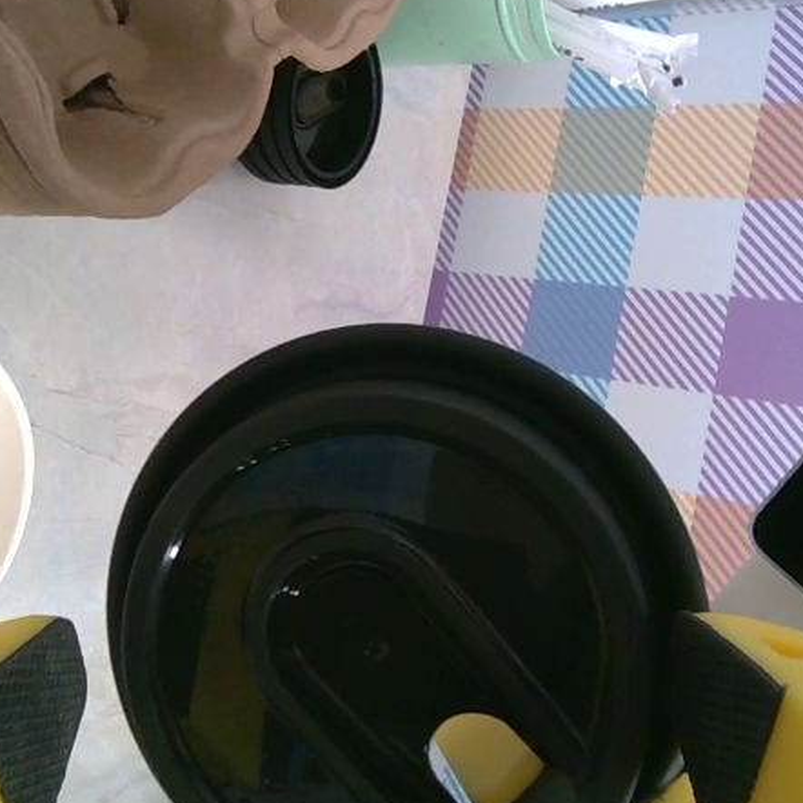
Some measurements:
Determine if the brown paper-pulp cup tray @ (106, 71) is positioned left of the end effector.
yep

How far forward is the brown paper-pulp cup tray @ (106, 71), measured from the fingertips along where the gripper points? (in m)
roughly 0.190 metres

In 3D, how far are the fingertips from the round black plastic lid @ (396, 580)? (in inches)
roughly 0.4 inches

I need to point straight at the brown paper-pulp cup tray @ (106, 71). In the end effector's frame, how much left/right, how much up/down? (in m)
left by 0.087 metres / up by 0.062 metres

